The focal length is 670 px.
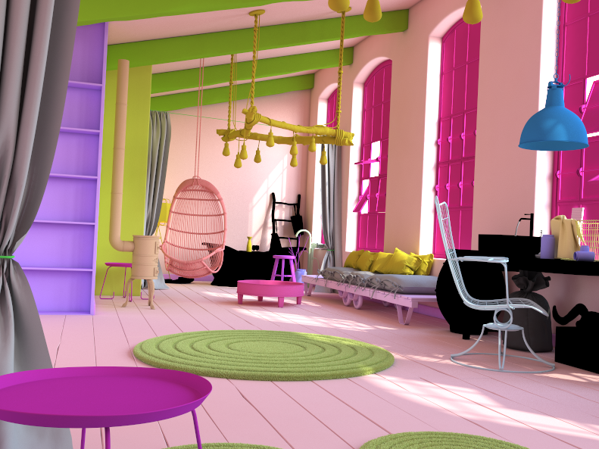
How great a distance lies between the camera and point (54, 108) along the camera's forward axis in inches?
98.5

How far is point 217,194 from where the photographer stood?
9.01 metres

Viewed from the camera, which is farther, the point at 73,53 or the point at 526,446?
the point at 73,53

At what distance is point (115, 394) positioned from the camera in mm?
1805

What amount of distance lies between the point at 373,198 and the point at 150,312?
4545 millimetres

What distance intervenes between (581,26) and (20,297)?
18.7ft

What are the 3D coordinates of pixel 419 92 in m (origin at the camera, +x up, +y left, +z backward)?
(1.74, -1.59, -8.85)

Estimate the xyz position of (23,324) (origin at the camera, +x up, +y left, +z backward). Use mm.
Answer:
(-355, 980, -2405)

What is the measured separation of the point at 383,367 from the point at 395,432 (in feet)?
4.89

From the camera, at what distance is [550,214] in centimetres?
649

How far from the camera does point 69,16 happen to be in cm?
251

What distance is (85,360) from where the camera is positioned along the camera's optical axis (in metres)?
4.46

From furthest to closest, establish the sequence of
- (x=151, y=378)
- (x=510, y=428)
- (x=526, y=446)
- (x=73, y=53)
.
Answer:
(x=73, y=53) > (x=510, y=428) > (x=526, y=446) > (x=151, y=378)

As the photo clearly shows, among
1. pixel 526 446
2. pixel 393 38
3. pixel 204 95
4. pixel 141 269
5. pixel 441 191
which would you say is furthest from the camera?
pixel 204 95

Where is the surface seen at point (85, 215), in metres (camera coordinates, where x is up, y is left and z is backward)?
(0.09, 2.23, -7.05)

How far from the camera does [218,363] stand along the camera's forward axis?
428 centimetres

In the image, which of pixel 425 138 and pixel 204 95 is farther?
pixel 204 95

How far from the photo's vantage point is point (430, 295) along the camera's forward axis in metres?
7.44

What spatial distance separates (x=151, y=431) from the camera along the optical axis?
2.93m

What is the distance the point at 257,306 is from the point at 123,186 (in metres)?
2.46

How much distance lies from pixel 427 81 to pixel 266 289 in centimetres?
339

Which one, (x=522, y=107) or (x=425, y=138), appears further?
(x=425, y=138)

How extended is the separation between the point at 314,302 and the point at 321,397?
221 inches
